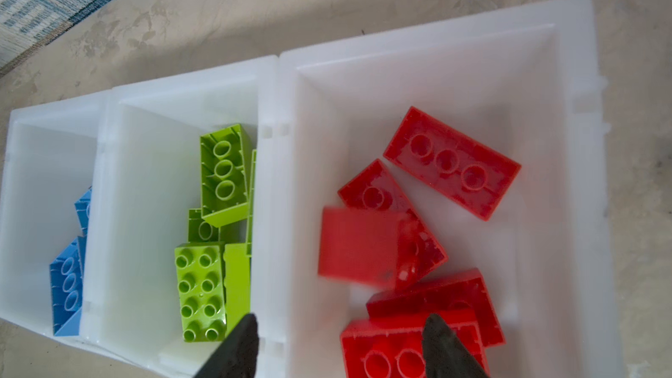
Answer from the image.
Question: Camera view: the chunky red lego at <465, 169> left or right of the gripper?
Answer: right

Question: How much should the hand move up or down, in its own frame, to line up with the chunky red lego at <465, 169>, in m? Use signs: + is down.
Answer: -0.022

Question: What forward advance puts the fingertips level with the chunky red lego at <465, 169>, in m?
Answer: 0.073

